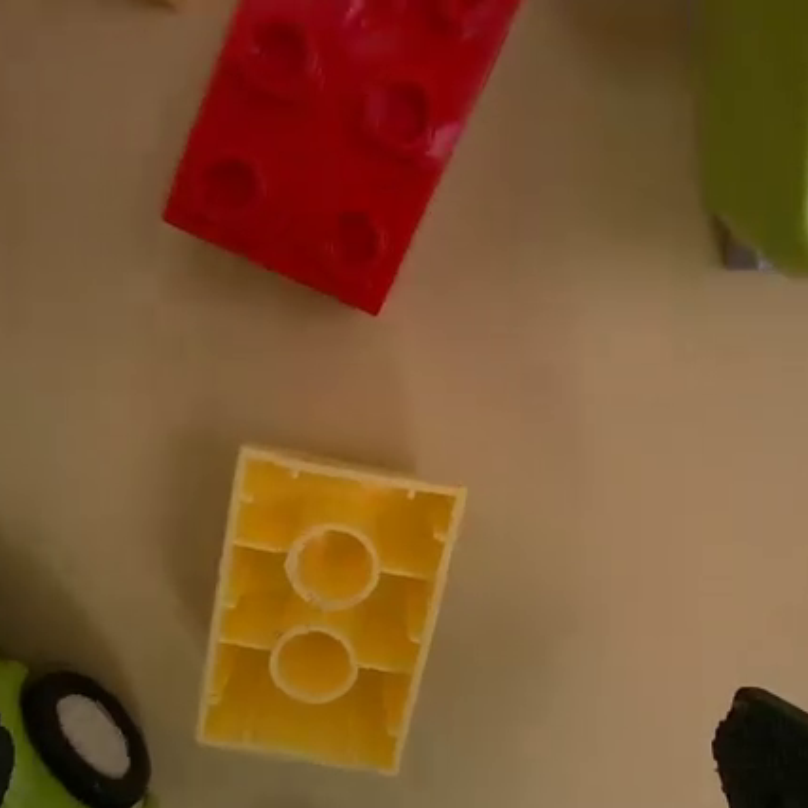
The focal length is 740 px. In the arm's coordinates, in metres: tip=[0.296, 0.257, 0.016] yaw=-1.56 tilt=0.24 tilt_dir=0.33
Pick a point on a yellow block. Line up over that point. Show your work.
Yellow block: at (330, 610)
Where the gripper would land: (367, 660)
Error right in the picture ≈ -0.006 m
Error up in the picture ≈ 0.008 m
Picture right, in the arm's axes = (cos(yaw), sin(yaw)) = (cos(-1.56), sin(-1.56)) = (0.011, -1.000)
Picture up, in the arm's axes = (-sin(yaw), cos(yaw)) = (1.000, 0.011)
Move = error right · picture right + error up · picture up = -0.006 · (0.011, -1.000) + 0.008 · (1.000, 0.011) = (0.008, 0.006) m
New position = tip + move = (0.296, 0.257) + (0.008, 0.006) = (0.304, 0.263) m
Distance to move = √(0.008² + 0.006²) = 0.010 m
Lined up before moving (within 0.02 m)? 0.010 < 0.02, so yes
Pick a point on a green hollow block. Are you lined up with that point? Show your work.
Green hollow block: at (774, 154)
Where the gripper would land: (367, 660)
Error right in the picture ≈ 0.050 m
Error up in the picture ≈ 0.070 m
Picture right, in the arm's axes = (cos(yaw), sin(yaw)) = (cos(-1.56), sin(-1.56)) = (0.011, -1.000)
Picture up, in the arm's axes = (-sin(yaw), cos(yaw)) = (1.000, 0.011)
Move = error right · picture right + error up · picture up = 0.050 · (0.011, -1.000) + 0.070 · (1.000, 0.011) = (0.071, -0.049) m
New position = tip + move = (0.296, 0.257) + (0.071, -0.049) = (0.367, 0.208) m
Distance to move = √(0.071² + (-0.049)²) = 0.086 m
Lined up (within 0.02 m)? 0.086 ≥ 0.02, so no
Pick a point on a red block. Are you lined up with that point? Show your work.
Red block: at (343, 133)
Where the gripper would land: (367, 660)
Error right in the picture ≈ -0.003 m
Error up in the picture ≈ 0.074 m
Picture right, in the arm's axes = (cos(yaw), sin(yaw)) = (cos(-1.56), sin(-1.56)) = (0.011, -1.000)
Picture up, in the arm's axes = (-sin(yaw), cos(yaw)) = (1.000, 0.011)
Move = error right · picture right + error up · picture up = -0.003 · (0.011, -1.000) + 0.074 · (1.000, 0.011) = (0.074, 0.004) m
New position = tip + move = (0.296, 0.257) + (0.074, 0.004) = (0.370, 0.261) m
Distance to move = √(0.074² + 0.004²) = 0.074 m
Lined up (within 0.02 m)? 0.074 ≥ 0.02, so no
